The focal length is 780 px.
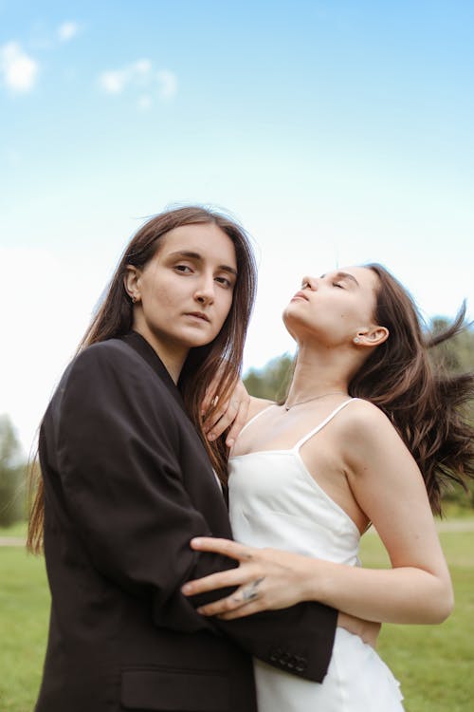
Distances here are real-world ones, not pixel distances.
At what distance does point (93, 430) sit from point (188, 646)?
652mm

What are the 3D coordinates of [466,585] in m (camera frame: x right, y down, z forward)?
(3.87, 3.85, 13.09)

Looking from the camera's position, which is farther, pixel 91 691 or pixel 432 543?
pixel 432 543

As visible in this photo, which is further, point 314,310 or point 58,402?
point 314,310

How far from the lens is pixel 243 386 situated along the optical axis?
135 inches

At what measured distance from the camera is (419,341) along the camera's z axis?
3.12 meters

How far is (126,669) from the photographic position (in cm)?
207

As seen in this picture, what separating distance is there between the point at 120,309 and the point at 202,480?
796 millimetres

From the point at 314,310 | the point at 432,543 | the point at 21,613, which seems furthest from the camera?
the point at 21,613

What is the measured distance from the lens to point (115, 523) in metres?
2.05

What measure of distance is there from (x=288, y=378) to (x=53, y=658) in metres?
2.04

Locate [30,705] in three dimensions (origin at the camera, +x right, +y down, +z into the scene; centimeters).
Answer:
(-167, 284, 631)

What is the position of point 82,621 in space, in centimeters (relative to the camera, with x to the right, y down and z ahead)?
(-42, 73, 214)

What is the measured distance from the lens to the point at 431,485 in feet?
9.96

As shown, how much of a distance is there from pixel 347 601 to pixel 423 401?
3.15 ft

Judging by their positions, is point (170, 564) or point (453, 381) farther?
point (453, 381)

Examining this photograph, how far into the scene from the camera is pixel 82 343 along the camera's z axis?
2871 millimetres

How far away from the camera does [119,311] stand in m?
2.79

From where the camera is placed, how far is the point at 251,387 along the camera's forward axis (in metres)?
34.0

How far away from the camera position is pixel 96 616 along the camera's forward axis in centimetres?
212

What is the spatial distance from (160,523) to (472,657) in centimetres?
735

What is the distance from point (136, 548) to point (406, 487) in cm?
92

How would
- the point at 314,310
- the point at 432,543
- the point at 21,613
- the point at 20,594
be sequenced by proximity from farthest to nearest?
the point at 20,594 → the point at 21,613 → the point at 314,310 → the point at 432,543
